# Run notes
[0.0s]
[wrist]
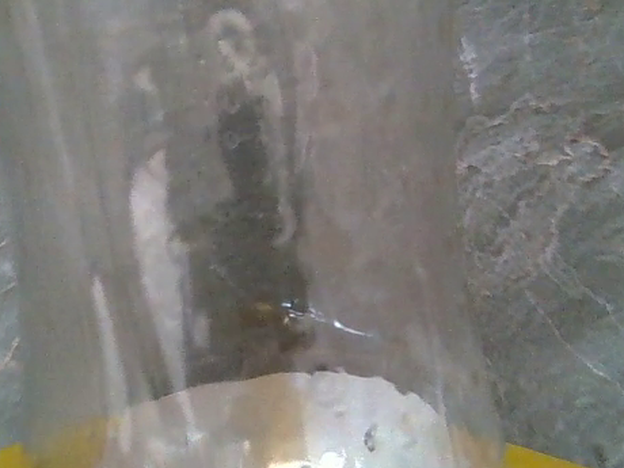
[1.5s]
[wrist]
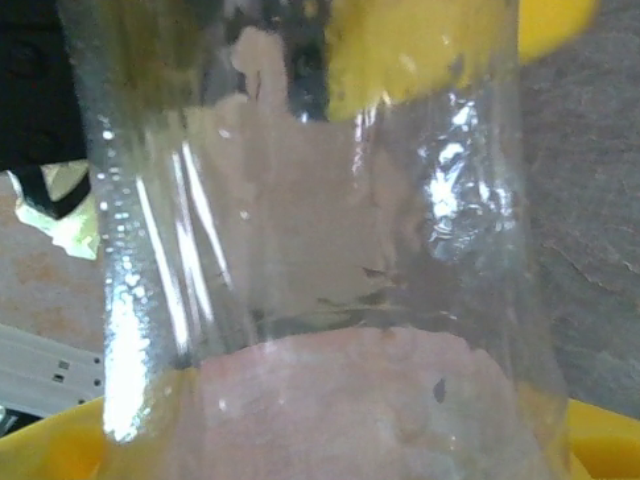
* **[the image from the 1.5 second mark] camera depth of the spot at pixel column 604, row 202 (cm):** 37
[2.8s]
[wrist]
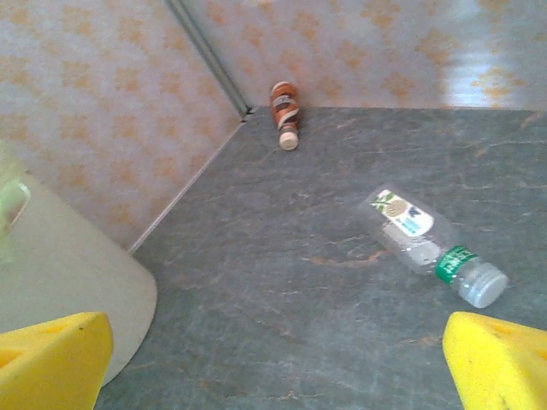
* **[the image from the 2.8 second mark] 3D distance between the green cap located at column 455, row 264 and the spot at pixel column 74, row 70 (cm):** 69
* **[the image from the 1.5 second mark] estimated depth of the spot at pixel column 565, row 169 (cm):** 41
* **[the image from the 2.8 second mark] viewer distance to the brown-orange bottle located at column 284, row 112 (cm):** 65
